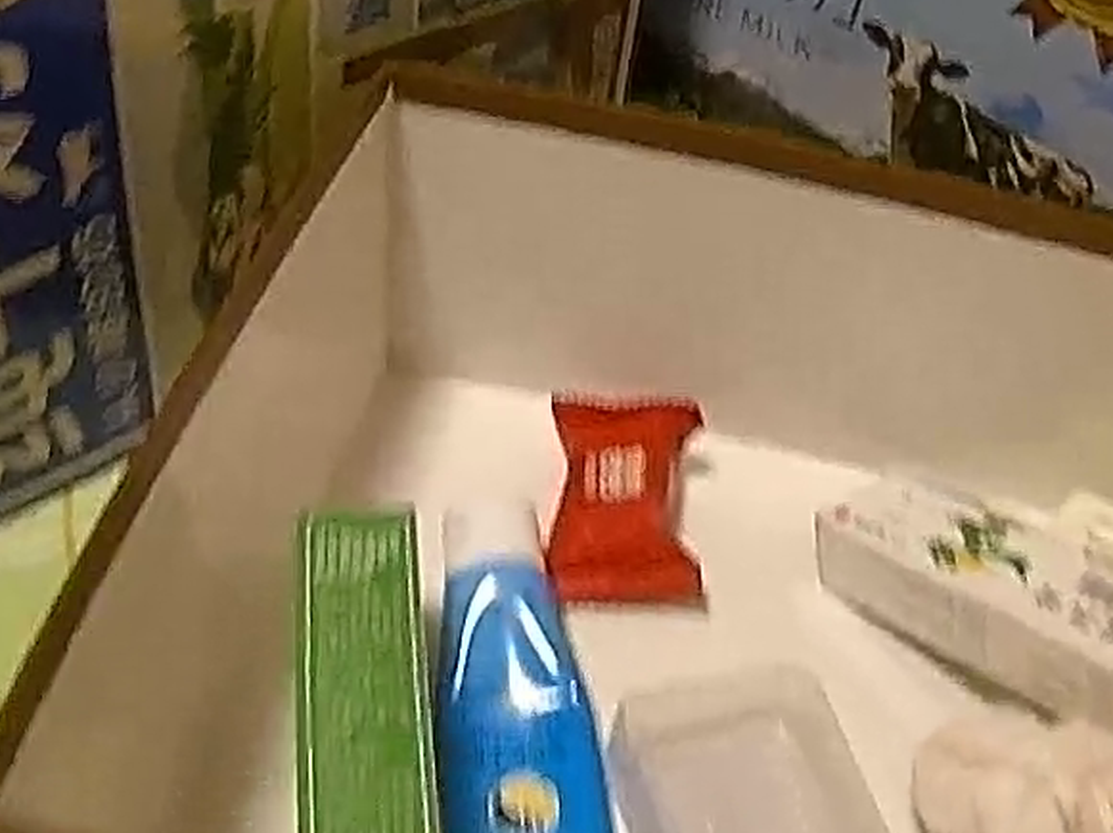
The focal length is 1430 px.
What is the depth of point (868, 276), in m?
0.40
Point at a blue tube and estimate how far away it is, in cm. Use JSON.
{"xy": [531, 784], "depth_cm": 35.7}
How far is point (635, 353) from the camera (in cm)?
43.9
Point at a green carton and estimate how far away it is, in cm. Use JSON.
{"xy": [363, 697], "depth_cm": 31.7}
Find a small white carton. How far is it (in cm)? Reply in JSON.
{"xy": [1039, 602], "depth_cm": 37.4}
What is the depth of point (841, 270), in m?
0.40
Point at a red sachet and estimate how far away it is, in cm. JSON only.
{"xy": [627, 500], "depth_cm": 40.8}
